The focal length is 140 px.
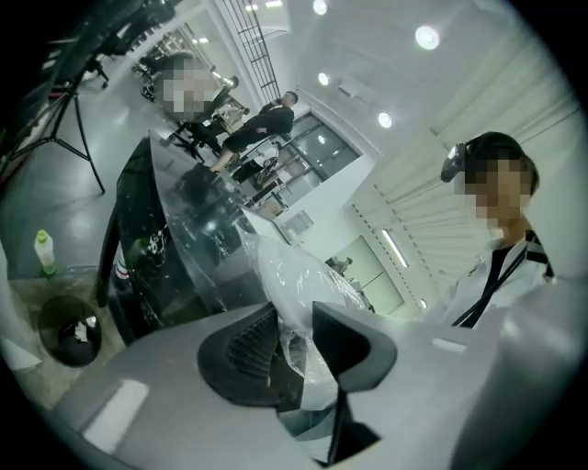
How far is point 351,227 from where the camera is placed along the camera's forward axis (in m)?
4.73

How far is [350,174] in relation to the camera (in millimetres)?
4703

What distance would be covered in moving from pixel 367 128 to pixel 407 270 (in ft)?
17.38

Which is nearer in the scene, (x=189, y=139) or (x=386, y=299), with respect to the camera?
(x=189, y=139)

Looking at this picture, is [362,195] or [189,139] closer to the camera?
[189,139]

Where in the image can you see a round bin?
[69,330]

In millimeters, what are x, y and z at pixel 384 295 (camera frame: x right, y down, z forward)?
(3410, 2318, 4475)

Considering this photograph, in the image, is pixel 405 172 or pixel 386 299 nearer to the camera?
pixel 405 172

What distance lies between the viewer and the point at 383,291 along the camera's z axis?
4.49m

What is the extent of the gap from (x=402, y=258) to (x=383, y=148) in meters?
4.06

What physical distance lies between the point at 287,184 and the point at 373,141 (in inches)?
148.44

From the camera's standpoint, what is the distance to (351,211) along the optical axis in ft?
15.50

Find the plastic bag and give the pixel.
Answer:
[294, 285]

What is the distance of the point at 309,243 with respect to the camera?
485.4cm

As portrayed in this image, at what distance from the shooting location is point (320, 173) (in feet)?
16.96

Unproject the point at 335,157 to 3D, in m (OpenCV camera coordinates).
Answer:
(1.676, -3.143, 5.097)

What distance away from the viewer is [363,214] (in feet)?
14.48

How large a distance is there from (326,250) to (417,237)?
286.1 centimetres

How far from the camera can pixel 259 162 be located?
10.788ft
